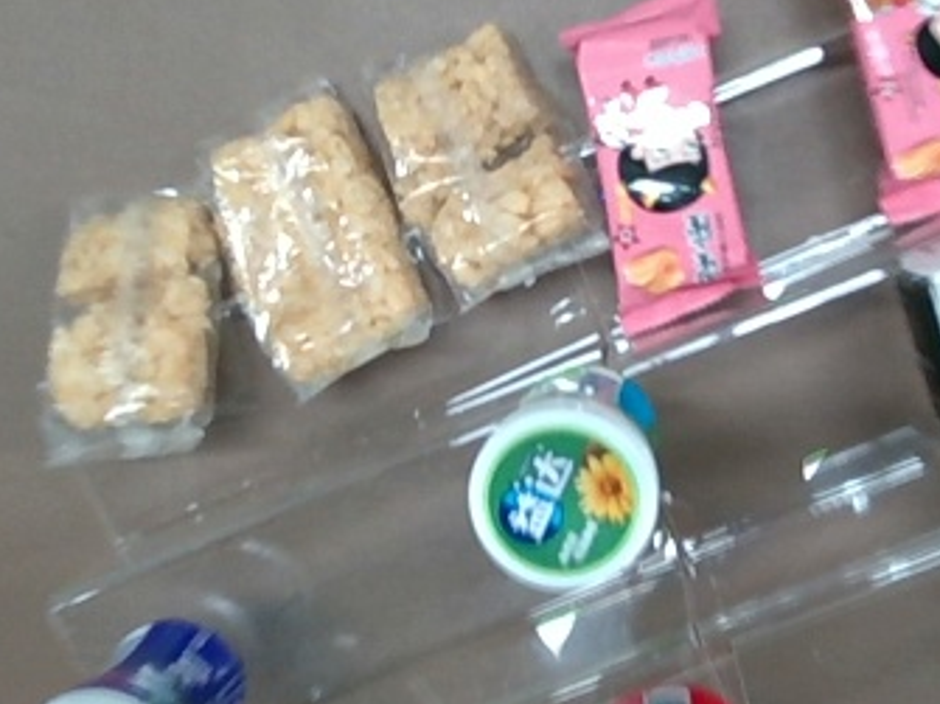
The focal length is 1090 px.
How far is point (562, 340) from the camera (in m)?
0.458
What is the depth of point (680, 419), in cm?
47.7
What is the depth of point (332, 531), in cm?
48.7
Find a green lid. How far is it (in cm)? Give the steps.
Location: (565, 497)
Endpoints: (478, 537), (648, 444)
Size in the image = √((648 − 478)² + (537 − 444)²) = 194 px
Physical size ≈ 5.7 cm
Depth = focal length × physical size / size in the image = 1090 × 5.7 / 194 = 32.0 cm
